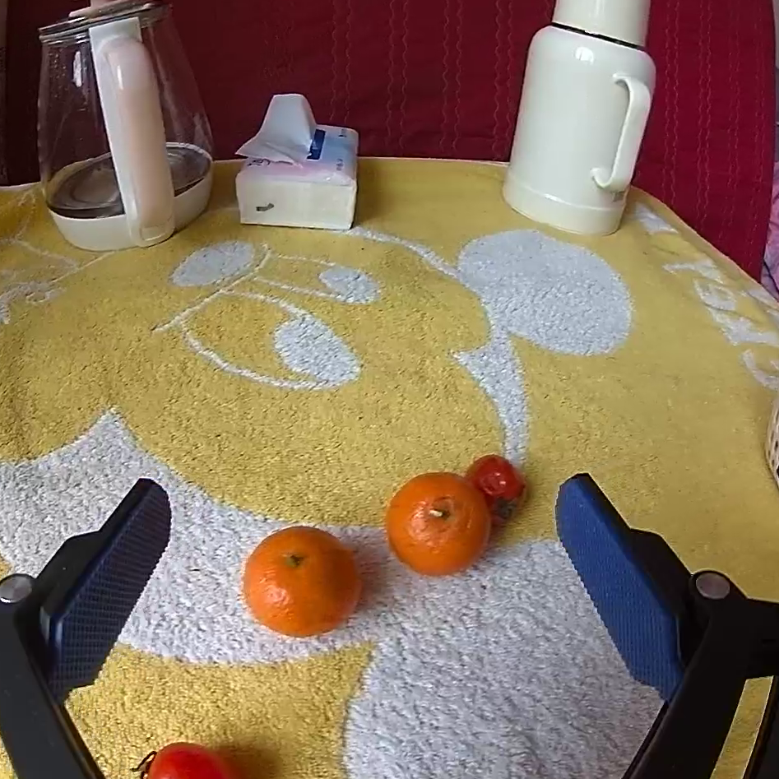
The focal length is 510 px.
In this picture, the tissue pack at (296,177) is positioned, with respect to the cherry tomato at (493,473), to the left.
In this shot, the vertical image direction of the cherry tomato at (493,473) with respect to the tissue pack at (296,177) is down.
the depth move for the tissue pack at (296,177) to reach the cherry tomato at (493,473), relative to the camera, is closer
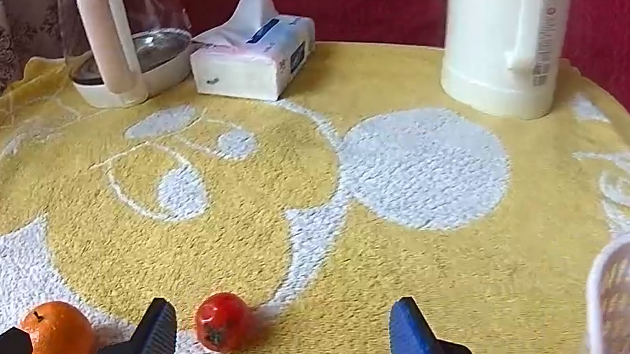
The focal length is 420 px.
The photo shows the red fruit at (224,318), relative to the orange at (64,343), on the right.
